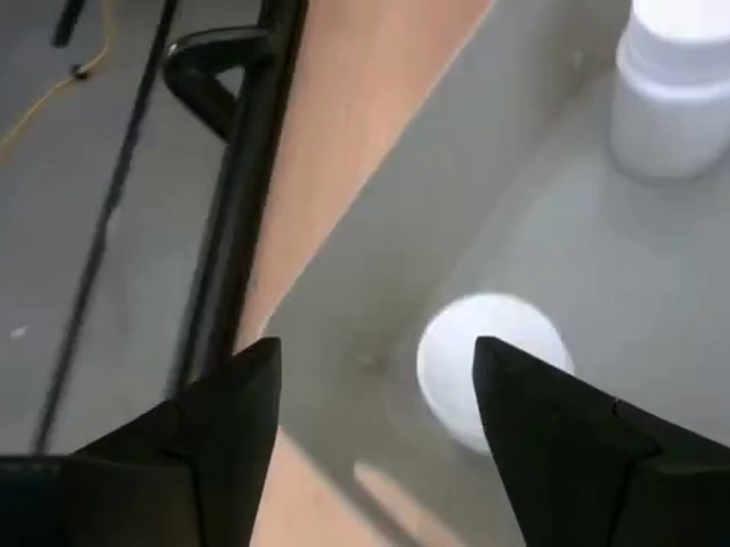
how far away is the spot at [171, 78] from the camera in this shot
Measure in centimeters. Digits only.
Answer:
28.9
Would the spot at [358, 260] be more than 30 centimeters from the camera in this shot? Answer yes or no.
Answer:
No.
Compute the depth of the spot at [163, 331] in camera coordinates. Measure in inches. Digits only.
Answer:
53.6
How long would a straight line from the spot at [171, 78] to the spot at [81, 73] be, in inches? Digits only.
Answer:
85.6
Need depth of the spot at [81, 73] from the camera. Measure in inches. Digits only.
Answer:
79.5
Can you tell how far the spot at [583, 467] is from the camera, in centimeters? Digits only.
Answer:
6.7
